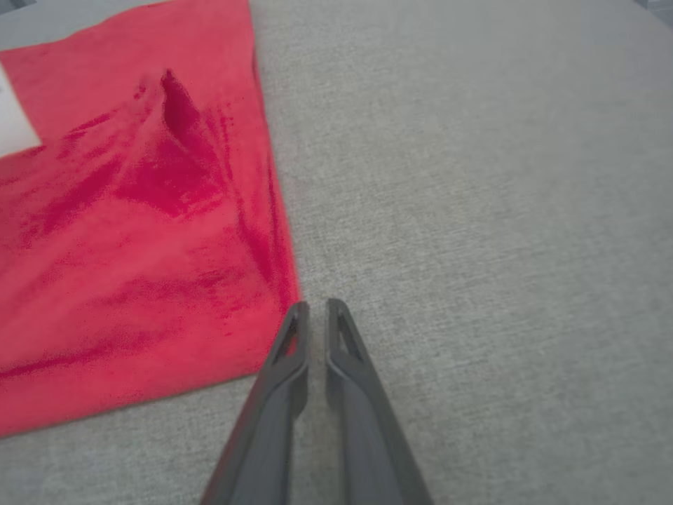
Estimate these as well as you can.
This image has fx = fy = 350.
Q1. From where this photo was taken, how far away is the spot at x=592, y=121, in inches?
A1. 6.2 inches

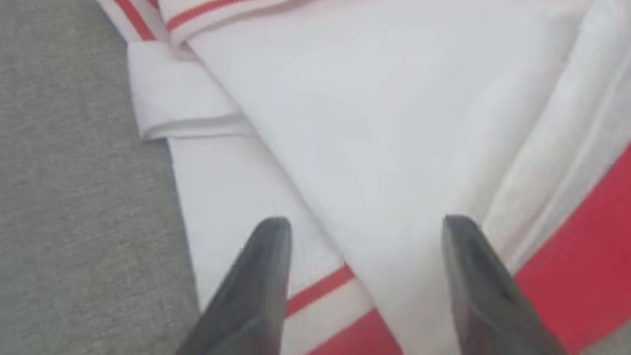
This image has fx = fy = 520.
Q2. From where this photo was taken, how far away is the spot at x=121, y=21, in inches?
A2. 6.0 inches

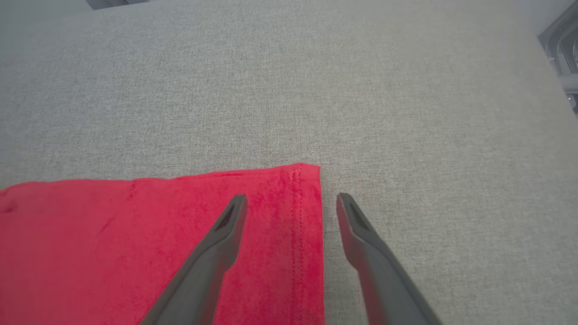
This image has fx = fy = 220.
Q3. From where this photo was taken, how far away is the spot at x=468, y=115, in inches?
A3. 6.0 inches

